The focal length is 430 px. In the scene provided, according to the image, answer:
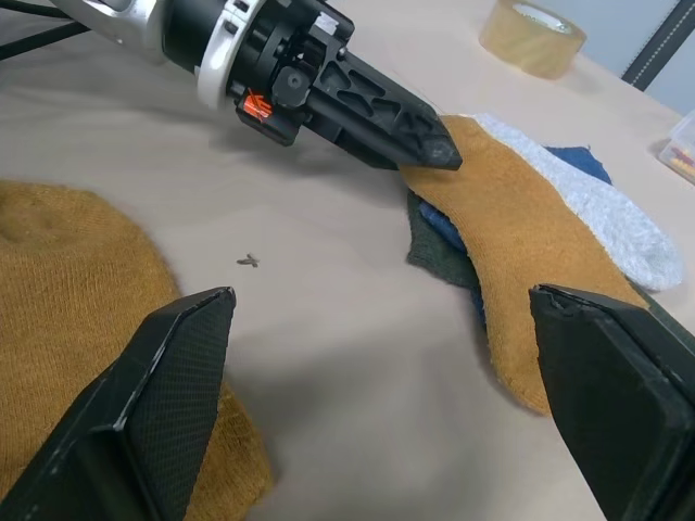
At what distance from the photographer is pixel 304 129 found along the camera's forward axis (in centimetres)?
24.7

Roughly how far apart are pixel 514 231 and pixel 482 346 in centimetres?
5.5

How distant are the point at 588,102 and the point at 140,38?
1.445ft

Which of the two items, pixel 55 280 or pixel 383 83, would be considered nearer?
pixel 55 280

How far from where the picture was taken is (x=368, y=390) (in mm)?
151

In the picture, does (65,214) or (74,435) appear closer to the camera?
(74,435)

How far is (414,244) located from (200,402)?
0.144 metres

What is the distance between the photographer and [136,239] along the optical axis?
0.514 ft

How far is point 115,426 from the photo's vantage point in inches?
2.21

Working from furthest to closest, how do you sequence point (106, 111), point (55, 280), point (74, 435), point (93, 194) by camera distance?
point (106, 111) → point (93, 194) → point (55, 280) → point (74, 435)

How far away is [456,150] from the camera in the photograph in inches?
7.46

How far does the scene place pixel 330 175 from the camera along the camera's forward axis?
0.745ft

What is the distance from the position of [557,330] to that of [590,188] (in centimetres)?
21.6

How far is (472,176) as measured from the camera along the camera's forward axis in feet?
0.689

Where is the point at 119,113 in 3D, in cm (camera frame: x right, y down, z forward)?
(-11.3, -7.5, 21.4)

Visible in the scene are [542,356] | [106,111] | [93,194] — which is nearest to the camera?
[542,356]

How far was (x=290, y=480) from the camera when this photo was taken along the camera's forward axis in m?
0.123

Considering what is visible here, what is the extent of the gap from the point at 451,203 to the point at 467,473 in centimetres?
11.3

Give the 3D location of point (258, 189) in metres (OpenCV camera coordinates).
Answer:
(-0.041, -0.034, 0.206)

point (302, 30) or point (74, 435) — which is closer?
point (74, 435)

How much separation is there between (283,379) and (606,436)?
0.098 meters

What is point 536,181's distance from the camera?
8.42 inches

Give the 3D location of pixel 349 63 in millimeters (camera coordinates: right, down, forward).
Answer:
(2, -81, 174)
